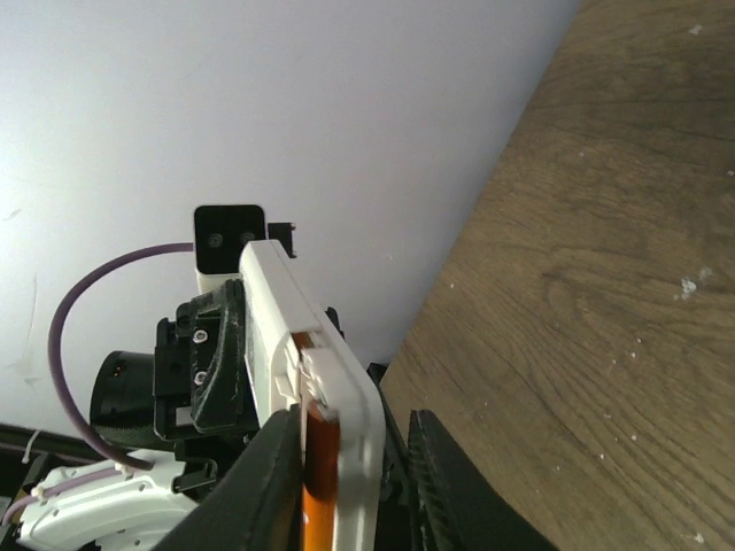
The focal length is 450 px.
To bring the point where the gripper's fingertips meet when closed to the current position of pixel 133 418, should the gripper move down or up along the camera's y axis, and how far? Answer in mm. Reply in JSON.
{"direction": "down", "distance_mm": 52}

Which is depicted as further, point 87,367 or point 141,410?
point 87,367

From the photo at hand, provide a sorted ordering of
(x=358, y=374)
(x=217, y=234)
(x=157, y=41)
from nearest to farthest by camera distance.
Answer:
(x=358, y=374)
(x=217, y=234)
(x=157, y=41)

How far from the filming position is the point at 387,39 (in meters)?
0.608

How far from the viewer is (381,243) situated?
0.712 metres

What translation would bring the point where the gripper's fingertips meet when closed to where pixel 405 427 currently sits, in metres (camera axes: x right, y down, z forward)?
(0.053, 0.171, 0.508)

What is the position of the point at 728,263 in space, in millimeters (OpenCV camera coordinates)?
(250, -8, 305)

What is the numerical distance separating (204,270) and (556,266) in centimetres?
34.7

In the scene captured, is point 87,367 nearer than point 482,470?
No

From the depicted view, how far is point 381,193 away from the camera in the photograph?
682 millimetres

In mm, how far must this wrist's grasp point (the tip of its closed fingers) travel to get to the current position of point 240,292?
97

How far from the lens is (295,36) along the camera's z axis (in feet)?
1.912

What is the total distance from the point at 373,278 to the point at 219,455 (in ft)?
1.459

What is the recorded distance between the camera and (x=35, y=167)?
56.9cm

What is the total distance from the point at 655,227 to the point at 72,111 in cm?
65.6

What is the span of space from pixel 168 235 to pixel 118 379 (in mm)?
403

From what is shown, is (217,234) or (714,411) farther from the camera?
(714,411)

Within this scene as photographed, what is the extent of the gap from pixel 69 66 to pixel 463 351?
0.591m

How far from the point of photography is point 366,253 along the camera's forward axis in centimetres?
71.2

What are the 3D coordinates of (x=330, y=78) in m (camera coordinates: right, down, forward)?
(-0.048, -0.269, 0.610)

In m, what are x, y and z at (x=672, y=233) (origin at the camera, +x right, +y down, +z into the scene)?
(0.243, -0.033, 0.350)

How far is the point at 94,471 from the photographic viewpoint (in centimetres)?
39.0

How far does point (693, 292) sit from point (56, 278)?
73.9 cm

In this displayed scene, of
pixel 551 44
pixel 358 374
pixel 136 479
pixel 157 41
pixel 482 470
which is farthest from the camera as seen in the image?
pixel 551 44

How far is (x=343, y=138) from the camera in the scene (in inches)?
25.27

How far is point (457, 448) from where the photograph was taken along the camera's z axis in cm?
7.3

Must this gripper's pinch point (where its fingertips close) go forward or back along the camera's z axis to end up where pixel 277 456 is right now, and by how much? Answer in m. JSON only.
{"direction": "back", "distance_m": 0.024}
